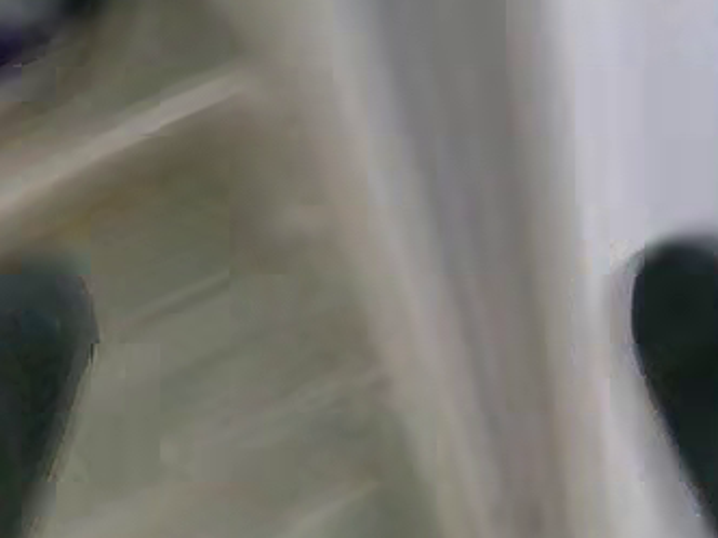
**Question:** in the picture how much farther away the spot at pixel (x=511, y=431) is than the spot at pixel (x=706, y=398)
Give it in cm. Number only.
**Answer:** 26.1

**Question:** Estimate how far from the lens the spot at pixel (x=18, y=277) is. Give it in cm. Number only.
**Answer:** 8.6

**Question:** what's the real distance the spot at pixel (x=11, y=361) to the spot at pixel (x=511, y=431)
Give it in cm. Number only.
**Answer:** 29.2

